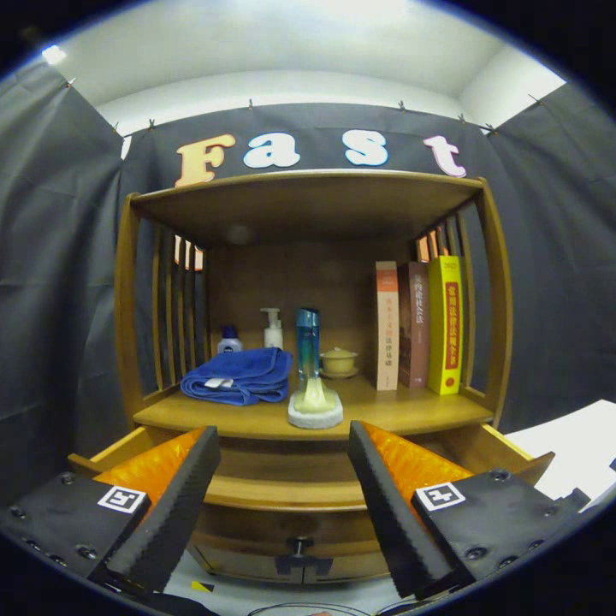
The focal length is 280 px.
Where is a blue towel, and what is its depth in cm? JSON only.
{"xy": [257, 369], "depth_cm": 50.0}
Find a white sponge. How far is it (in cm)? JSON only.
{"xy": [305, 420], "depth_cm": 35.3}
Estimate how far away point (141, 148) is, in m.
1.283
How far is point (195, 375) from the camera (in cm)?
49.2
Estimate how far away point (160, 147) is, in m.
1.257
